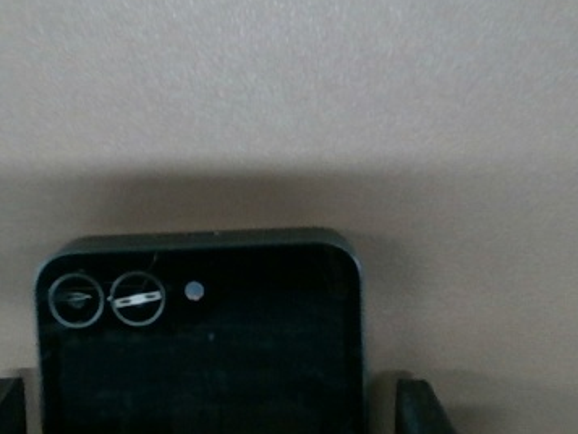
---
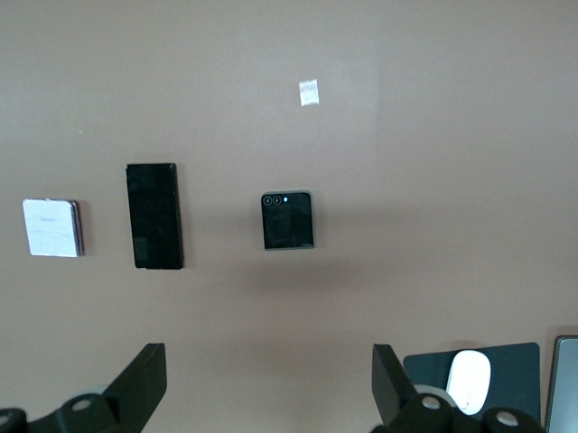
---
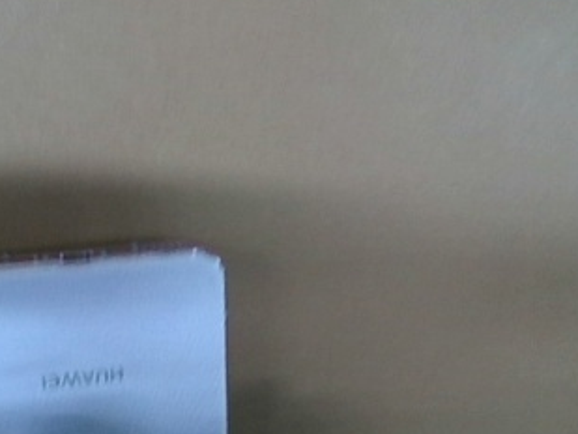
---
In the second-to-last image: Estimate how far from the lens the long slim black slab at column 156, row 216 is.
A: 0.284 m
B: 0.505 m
B
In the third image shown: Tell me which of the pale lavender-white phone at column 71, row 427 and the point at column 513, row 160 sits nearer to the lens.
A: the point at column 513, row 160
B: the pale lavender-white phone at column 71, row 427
B
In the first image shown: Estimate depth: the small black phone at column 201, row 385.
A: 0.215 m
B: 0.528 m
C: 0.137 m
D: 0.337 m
C
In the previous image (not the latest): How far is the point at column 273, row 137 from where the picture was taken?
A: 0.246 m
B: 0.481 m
B
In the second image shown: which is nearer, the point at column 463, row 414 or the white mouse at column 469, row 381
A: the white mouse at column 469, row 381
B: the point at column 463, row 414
B
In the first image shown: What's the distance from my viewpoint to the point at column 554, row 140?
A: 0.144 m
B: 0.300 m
A
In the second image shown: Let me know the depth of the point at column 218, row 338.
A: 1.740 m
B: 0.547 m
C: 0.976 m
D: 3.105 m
B
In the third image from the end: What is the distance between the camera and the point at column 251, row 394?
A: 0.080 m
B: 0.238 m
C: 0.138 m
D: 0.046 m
C
